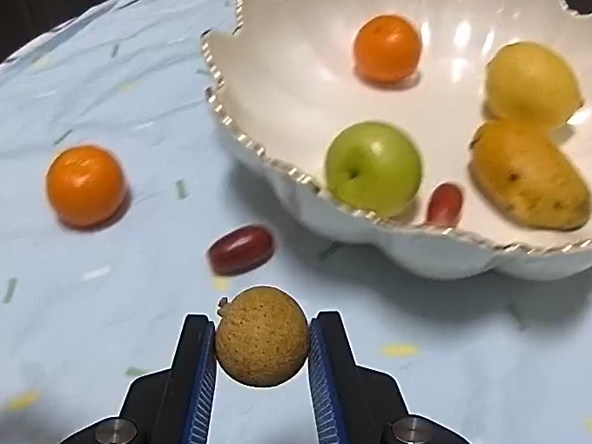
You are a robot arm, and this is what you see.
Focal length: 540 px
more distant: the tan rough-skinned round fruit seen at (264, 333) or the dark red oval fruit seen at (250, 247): dark red oval fruit
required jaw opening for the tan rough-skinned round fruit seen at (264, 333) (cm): 2
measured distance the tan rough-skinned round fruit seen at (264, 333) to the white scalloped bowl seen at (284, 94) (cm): 24
